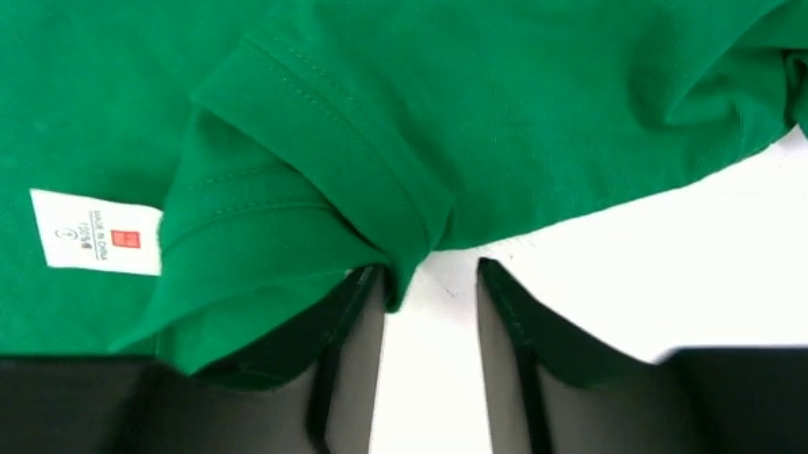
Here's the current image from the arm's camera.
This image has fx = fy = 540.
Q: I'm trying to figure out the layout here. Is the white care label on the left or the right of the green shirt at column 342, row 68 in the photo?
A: Left
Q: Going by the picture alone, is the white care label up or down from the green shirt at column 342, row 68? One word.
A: Down
